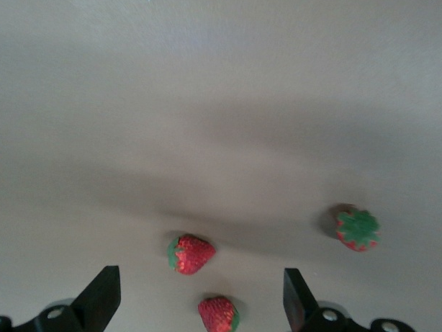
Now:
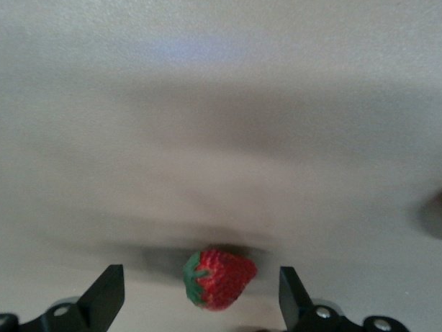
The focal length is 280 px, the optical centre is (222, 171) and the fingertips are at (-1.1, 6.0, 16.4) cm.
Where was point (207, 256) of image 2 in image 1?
[183, 240]
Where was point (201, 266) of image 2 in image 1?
[178, 245]
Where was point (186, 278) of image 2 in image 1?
[169, 252]
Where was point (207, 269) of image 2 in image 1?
[182, 247]
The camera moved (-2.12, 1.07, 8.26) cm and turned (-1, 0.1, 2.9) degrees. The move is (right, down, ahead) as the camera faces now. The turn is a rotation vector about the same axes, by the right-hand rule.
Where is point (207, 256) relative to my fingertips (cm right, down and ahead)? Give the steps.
In image 1: (183, 240)
Lens distortion: small
With the camera's turn undone = (183, 240) rotated by (1, -0.1, -2.9) degrees = (186, 237)
Shift in x = 186 - 207 = -21 px
Pixels from centre = 186 - 222 = -36 px
Depth = (focal length * move right - pixels from centre * move ahead) / shift = (280 * (-2.12) - (-36) * 8.26) / (-21) = (-593.6 - (-297.36)) / (-21) = -296.24 / (-21) = 14.1 cm
Right of the camera = (x - centre x) * depth / focal length = (207 - 222) * 14.1 / 280 = -0.8 cm
Down from the camera = (y - centre y) * depth / focal length = (256 - 171) * 14.1 / 280 = 4.3 cm
Offset = (right, down, depth) - fingertips = (-0.8, 4.3, 14.1) - (-1.1, 6.0, 16.4) = (0.3, -1.7, -2.3) cm
Between the fingers? no
